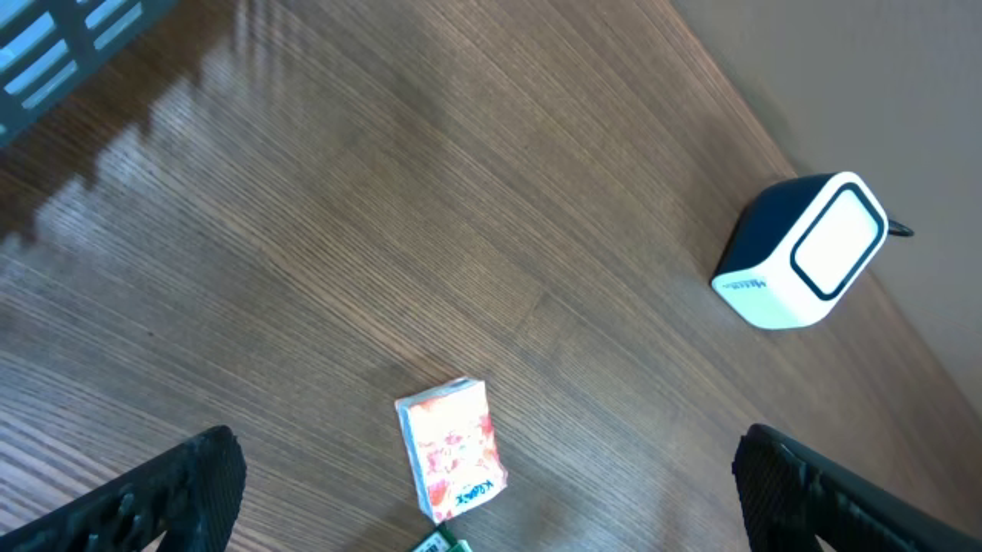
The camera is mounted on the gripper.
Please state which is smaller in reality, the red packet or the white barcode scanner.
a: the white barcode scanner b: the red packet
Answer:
b: the red packet
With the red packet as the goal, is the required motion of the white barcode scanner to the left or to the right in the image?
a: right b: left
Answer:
b: left
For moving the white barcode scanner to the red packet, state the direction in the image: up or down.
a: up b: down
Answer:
b: down
